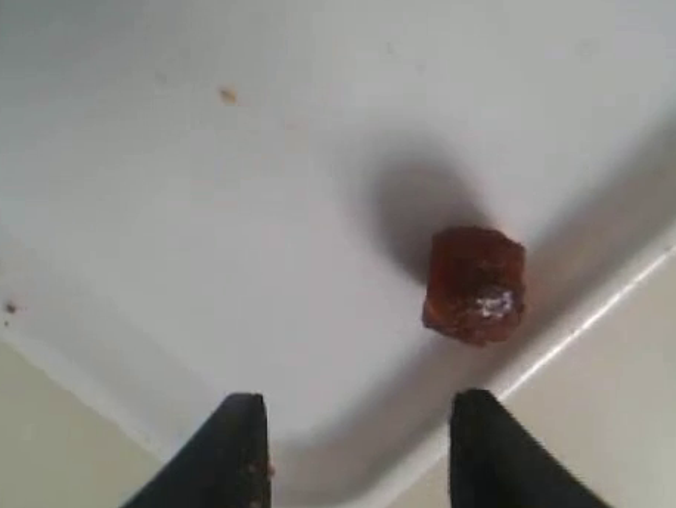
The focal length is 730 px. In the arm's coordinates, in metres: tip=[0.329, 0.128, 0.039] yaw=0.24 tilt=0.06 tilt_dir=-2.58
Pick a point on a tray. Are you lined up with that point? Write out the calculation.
Tray: at (183, 142)
Where the gripper would land: (370, 303)
Offset right in the picture ≈ -0.042 m
Offset up in the picture ≈ 0.037 m
Picture right, in the arm's axes = (cos(yaw), sin(yaw)) = (cos(0.24), sin(0.24)) = (0.971, 0.238)
Picture up, in the arm's axes = (-sin(yaw), cos(yaw)) = (-0.238, 0.971)
Move = offset right × picture right + offset up × picture up = -0.042 × (0.971, 0.238) + 0.037 × (-0.238, 0.971) = (-0.050, 0.026) m
Goal = tip + move = (0.329, 0.128) + (-0.050, 0.026) = (0.279, 0.154) m
Length of the move = √((-0.050)² + 0.026²) = 0.056 m
Lined up (within 0.02 m)? 0.056 ≥ 0.02, so no
